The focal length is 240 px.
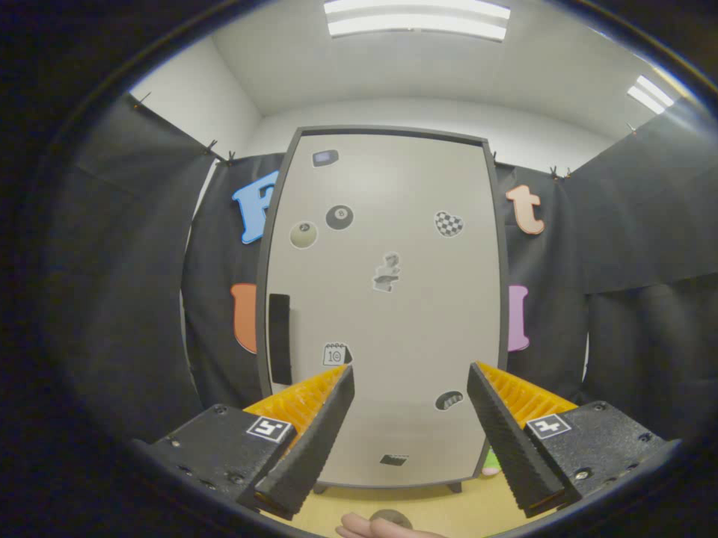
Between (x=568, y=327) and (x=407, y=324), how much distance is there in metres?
0.925

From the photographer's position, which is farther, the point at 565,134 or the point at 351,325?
the point at 565,134

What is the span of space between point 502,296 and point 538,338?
92.3 cm

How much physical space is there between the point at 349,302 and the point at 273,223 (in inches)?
7.24

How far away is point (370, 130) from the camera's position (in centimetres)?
38.0

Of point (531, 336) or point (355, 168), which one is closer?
point (355, 168)

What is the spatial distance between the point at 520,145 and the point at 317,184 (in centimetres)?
184.7

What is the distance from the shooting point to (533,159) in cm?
130.3

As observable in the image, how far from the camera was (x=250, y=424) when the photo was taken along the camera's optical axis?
0.068m

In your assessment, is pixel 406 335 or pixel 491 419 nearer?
pixel 491 419

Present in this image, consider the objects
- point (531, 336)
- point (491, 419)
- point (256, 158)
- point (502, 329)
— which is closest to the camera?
point (491, 419)

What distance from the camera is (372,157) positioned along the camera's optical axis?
376 millimetres

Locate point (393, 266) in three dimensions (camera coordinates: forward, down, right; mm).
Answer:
(340, -4, 48)

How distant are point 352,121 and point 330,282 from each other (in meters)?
1.889

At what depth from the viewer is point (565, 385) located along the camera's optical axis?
659mm

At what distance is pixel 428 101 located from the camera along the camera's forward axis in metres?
1.598

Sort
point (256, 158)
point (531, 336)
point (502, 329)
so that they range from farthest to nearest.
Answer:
1. point (256, 158)
2. point (531, 336)
3. point (502, 329)

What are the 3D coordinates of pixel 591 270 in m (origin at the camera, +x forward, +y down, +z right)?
(0.607, -0.008, 0.857)

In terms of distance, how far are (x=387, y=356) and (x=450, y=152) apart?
40.4 cm

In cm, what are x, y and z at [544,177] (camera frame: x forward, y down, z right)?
(90.3, -56.4, 90.8)

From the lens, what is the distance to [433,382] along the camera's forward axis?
0.306 meters

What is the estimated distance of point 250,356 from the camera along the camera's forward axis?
984 millimetres

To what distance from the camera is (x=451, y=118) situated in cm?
150.7
